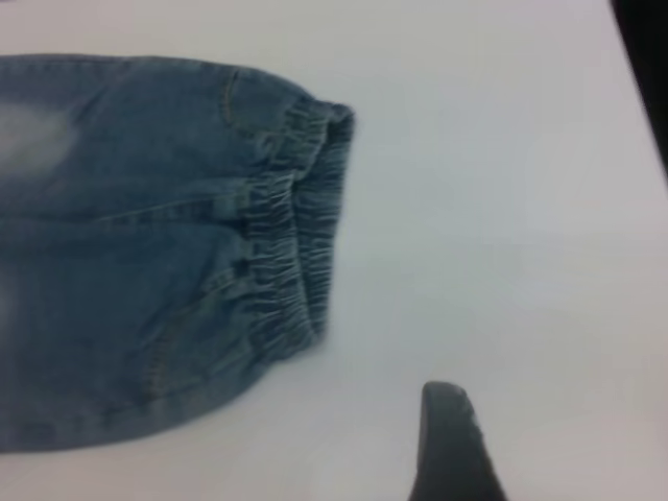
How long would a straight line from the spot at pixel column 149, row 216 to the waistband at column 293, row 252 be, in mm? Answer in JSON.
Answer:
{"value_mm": 128}
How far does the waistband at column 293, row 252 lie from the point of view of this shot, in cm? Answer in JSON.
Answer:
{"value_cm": 47}
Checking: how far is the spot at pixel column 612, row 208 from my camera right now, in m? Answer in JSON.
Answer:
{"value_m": 0.47}
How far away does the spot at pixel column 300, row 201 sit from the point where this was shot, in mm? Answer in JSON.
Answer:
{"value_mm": 495}
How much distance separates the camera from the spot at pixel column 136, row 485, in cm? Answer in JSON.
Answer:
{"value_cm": 42}
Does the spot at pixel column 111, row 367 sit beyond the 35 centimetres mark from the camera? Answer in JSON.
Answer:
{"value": true}
